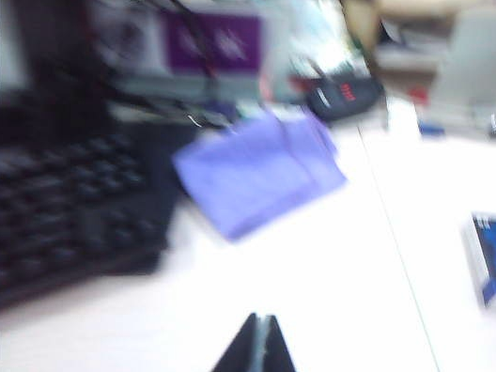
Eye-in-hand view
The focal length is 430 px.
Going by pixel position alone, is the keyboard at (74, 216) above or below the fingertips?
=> above
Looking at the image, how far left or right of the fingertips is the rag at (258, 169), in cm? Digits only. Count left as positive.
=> +4.4
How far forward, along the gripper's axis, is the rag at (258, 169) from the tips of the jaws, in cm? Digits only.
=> 33.5
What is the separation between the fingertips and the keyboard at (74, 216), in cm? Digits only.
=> 33.6
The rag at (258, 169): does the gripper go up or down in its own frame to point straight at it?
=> down
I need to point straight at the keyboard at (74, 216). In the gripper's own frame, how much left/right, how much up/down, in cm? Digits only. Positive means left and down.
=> +19.2, +15.1
